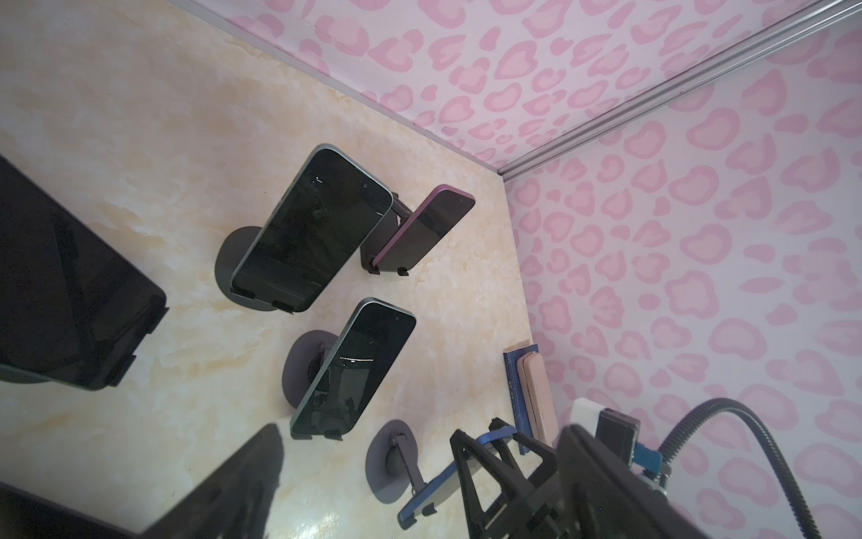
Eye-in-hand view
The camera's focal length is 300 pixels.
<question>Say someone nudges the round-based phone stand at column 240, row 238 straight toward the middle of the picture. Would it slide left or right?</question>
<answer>Right</answer>
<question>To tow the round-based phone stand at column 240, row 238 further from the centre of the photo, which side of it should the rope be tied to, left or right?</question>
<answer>Left</answer>
